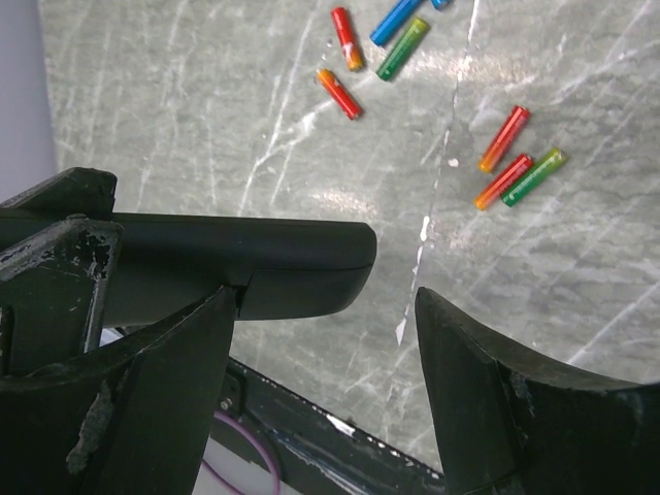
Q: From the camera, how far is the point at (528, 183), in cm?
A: roughly 24.8 cm
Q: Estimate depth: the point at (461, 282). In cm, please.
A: roughly 29.4 cm
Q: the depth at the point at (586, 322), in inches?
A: roughly 10.2 in
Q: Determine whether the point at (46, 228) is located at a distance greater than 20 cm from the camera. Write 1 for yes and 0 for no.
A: 0
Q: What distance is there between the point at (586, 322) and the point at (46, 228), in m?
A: roughly 0.287 m
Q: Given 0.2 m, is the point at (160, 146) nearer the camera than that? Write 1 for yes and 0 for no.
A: 0
